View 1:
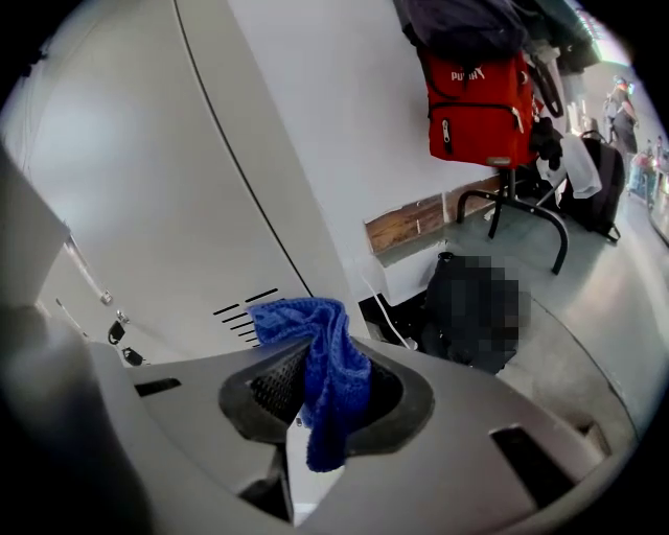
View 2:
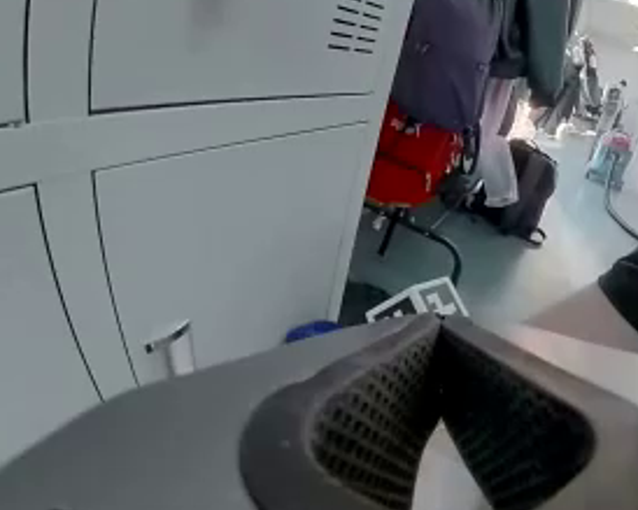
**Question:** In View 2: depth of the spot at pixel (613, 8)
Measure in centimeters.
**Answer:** About 256.3 cm

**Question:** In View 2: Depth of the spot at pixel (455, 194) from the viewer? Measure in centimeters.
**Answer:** About 119.9 cm

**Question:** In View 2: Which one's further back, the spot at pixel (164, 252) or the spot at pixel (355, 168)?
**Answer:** The spot at pixel (355, 168)

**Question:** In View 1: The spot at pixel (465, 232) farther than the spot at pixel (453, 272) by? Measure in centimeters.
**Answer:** About 9.2 cm

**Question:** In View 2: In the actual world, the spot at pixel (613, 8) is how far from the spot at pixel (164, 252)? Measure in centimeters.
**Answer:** About 518.5 cm

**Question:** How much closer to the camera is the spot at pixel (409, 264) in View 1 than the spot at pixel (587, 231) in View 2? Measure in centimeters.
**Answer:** 96.1 cm

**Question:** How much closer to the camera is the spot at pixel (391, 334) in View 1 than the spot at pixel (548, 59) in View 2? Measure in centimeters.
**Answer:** 16.5 cm

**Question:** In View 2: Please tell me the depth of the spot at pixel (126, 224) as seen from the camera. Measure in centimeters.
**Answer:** About 22.5 cm

